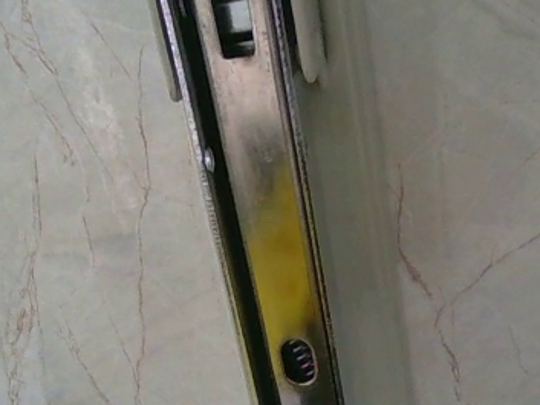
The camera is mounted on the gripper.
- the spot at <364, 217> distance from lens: 11.6 cm
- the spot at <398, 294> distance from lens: 12.3 cm
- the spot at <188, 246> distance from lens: 12.8 cm
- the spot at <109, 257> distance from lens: 13.3 cm
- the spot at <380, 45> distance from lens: 10.6 cm
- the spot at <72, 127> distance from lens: 12.3 cm
